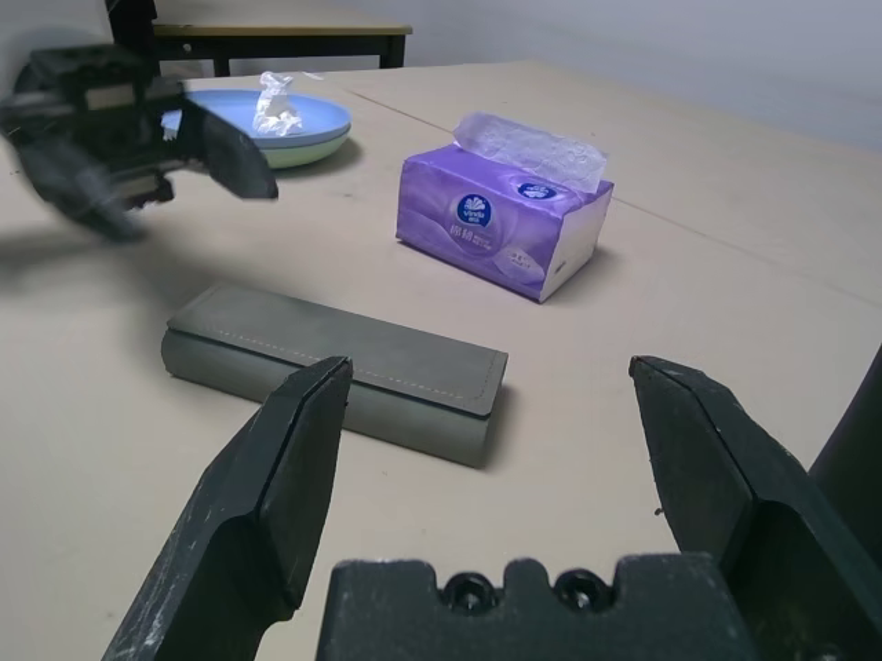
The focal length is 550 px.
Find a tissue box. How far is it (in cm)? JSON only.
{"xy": [521, 230], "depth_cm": 33.5}
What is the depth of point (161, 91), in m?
0.240
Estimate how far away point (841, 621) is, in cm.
6.5
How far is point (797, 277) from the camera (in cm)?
43.8
